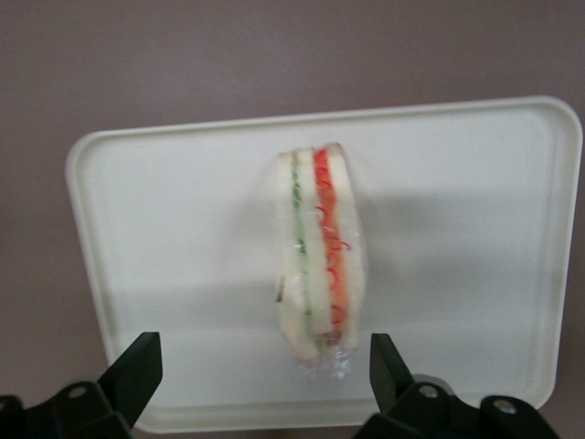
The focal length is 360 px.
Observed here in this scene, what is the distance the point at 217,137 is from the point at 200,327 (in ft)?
0.526

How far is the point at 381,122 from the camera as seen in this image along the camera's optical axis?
0.849 ft

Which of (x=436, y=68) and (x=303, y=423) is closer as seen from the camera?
(x=436, y=68)

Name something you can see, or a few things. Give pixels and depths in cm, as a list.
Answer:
- cream tray (183, 230): 28.4 cm
- sandwich (320, 251): 22.8 cm

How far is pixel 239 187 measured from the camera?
0.899ft

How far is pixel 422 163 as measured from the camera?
26.4 centimetres

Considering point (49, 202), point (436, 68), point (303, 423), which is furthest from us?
point (303, 423)

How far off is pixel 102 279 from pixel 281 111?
202mm

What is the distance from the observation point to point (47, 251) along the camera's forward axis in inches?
11.56

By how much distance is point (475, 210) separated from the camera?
0.271 meters

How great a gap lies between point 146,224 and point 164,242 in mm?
20

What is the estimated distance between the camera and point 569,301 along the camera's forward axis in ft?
0.940

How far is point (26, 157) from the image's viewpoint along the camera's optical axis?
0.276m

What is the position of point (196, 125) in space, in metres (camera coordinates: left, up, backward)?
(0.072, 0.073, -0.261)

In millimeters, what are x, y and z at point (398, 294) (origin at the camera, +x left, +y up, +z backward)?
(-85, -57, -289)

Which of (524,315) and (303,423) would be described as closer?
(524,315)

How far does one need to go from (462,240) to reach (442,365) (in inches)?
4.42

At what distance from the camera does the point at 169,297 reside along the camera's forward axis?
29.8 centimetres
